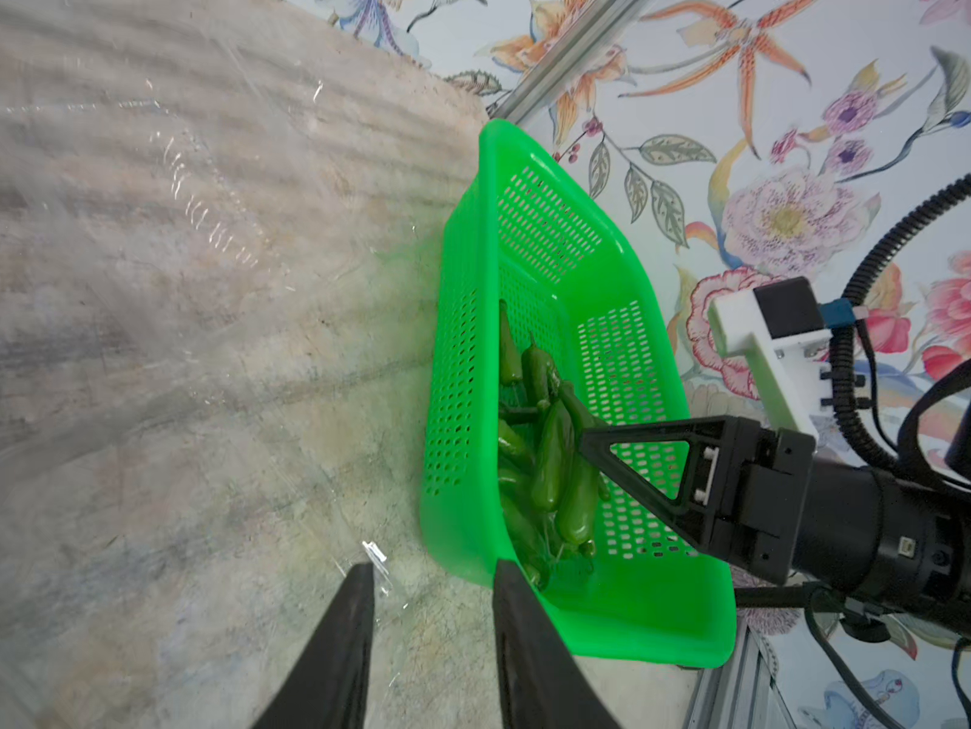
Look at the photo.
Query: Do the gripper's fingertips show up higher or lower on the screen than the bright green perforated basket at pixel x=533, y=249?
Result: In the 2D image, the gripper's fingertips appear lower than the bright green perforated basket at pixel x=533, y=249.
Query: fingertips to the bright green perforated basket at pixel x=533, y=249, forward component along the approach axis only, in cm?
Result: Looks like 39.0 centimeters.
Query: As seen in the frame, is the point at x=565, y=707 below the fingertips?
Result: Yes.
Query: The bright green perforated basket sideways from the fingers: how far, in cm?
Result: 10.7 centimeters to the right.
